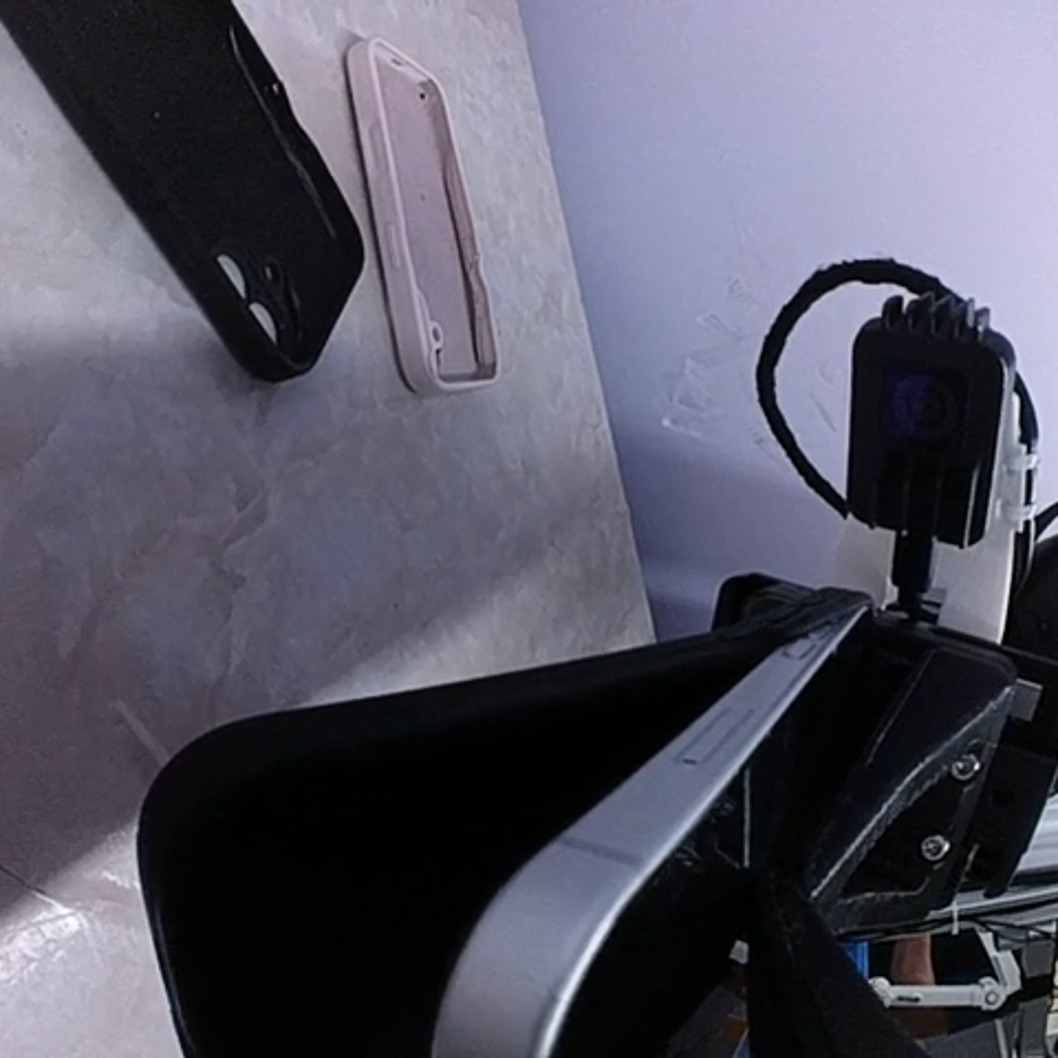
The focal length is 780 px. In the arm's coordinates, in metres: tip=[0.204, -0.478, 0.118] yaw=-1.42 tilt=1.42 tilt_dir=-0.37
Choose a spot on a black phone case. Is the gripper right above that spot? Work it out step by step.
Black phone case: at (168, 89)
Where the gripper would land: (109, 883)
Gap right in the picture ≈ -0.073 m, after correcting for the viewing angle (in raw pixels, the point is right of the landing spot)
Gap up in the picture ≈ 0.175 m
Picture right, in the arm's axes = (cos(yaw), sin(yaw)) = (cos(-1.42), sin(-1.42)) = (0.150, -0.989)
Picture up, in the arm's axes = (-sin(yaw), cos(yaw)) = (0.989, 0.150)
Move = gap right × picture right + gap up × picture up = -0.073 × (0.150, -0.989) + 0.175 × (0.989, 0.150) = (0.162, 0.098) m
Goal = tip + move = (0.204, -0.478) + (0.162, 0.098) = (0.366, -0.380) m
Length of the move = √(0.162² + 0.098²) = 0.189 m
Lined up (within 0.02 m)? 0.189 ≥ 0.02, so no
